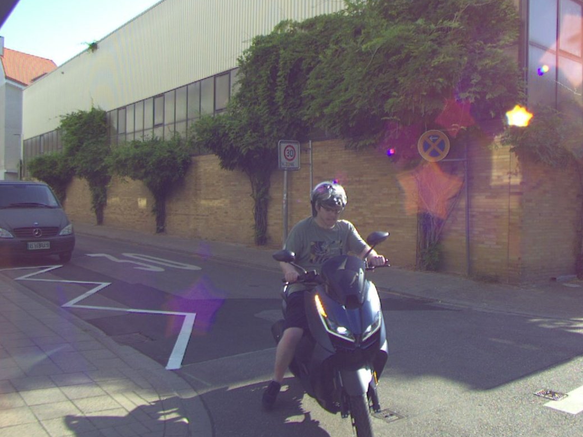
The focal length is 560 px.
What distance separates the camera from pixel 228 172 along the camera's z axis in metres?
17.6

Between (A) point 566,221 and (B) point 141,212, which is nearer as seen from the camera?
(A) point 566,221

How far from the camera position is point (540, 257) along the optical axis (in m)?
10.6

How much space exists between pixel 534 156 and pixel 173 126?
1372 centimetres

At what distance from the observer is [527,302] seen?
883cm

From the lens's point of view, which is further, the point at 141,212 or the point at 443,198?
the point at 141,212

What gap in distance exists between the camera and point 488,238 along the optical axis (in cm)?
1063

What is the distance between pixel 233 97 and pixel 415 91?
6.63m

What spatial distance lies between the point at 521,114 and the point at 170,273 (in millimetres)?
7061

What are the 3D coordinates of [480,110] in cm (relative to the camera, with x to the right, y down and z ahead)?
(337, -187, 1012)

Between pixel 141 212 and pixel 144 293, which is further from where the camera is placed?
pixel 141 212

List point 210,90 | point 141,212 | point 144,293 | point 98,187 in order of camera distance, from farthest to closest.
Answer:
point 98,187 → point 141,212 → point 210,90 → point 144,293

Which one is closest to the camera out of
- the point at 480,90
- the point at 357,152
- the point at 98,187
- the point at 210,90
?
the point at 480,90

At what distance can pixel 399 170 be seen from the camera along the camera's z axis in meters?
12.2

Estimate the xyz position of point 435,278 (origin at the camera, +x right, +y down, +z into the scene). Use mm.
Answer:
(2645, 1060, 10459)

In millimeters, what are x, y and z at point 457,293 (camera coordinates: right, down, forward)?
(2706, 1192, 9311)

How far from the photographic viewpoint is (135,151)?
63.5 feet

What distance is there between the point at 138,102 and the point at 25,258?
11.4 meters

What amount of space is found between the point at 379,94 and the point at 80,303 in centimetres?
639

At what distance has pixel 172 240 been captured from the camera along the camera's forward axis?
17988 millimetres

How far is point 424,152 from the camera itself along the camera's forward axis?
35.9 ft

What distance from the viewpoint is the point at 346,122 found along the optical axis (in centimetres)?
1240

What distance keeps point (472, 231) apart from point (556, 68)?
10.8 ft
